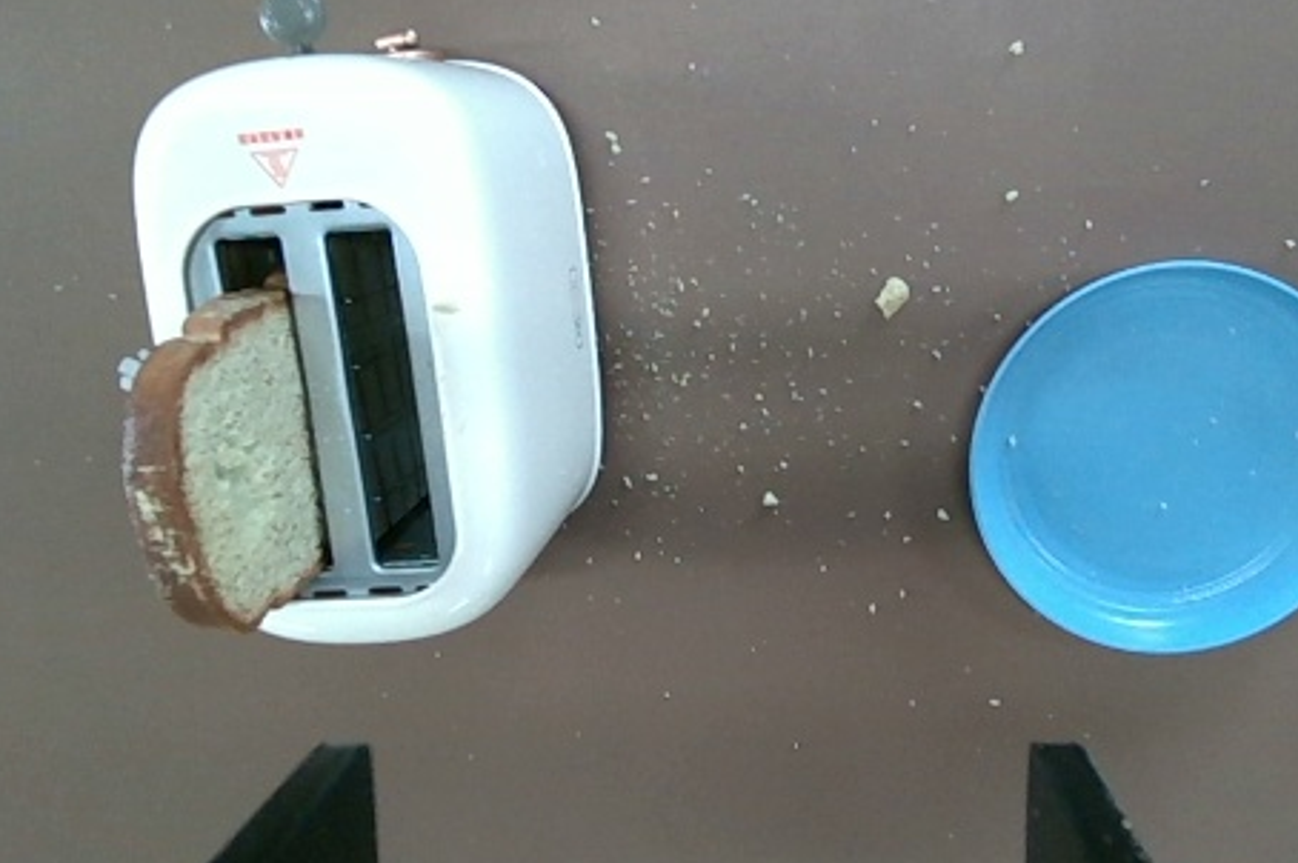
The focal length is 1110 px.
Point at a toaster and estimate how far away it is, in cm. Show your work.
Location: (407, 187)
Endpoints: (330, 54), (430, 631)
Apparent span = √((430 − 330)² + (631 − 54)²) = 586 px
Real span ≈ 21.5 cm
Depth = focal length × real span / apparent span = 1110 × 21.5 / 586 = 40.7 cm
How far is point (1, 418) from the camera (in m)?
0.59
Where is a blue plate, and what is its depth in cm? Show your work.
Location: (1176, 450)
Endpoints: (1176, 261), (1176, 650)
Apparent span = 650 − 261 = 389 px
Real span ≈ 19.7 cm
Depth = focal length × real span / apparent span = 1110 × 19.7 / 389 = 56.2 cm
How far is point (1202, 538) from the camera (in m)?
0.56
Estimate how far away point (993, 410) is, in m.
0.54
